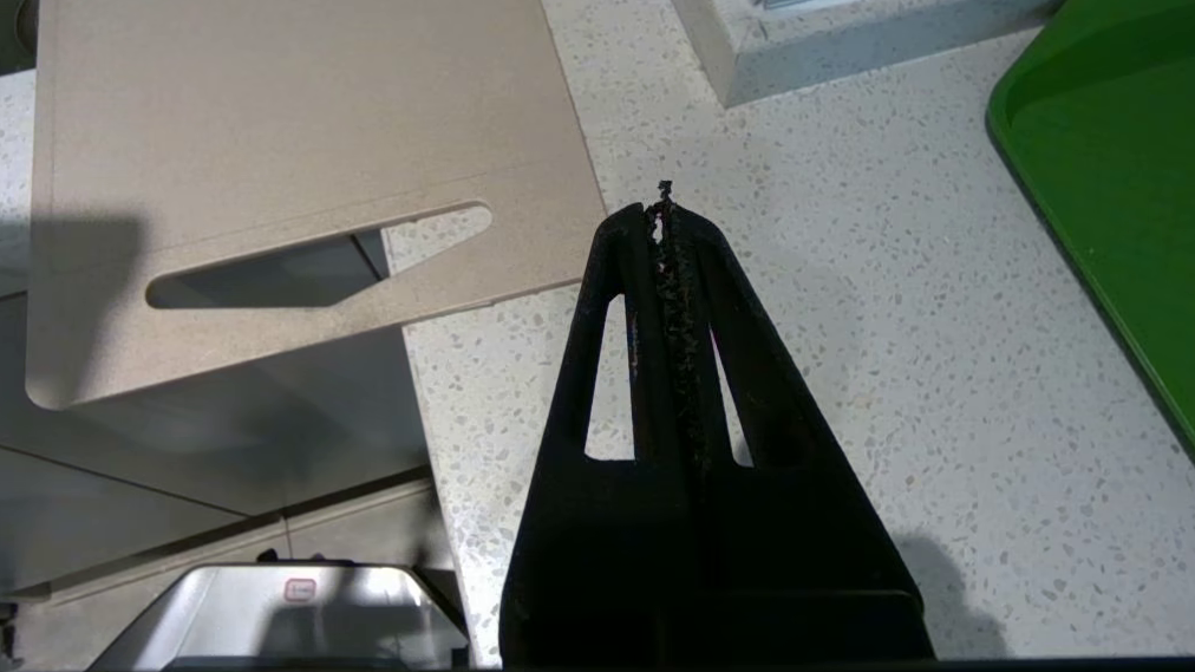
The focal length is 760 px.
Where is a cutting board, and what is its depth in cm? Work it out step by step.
Position in the image: (300, 82)
Edge pixels: (37, 119), (575, 119)
Span in pixels = 575 − 37 = 538 px
Actual span ≈ 24.9 cm
Distance from the camera = focal length × actual span / span in pixels = 760 × 24.9 / 538 = 35.2 cm
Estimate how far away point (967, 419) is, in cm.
29.5
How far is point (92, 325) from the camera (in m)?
0.31
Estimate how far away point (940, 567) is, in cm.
27.2
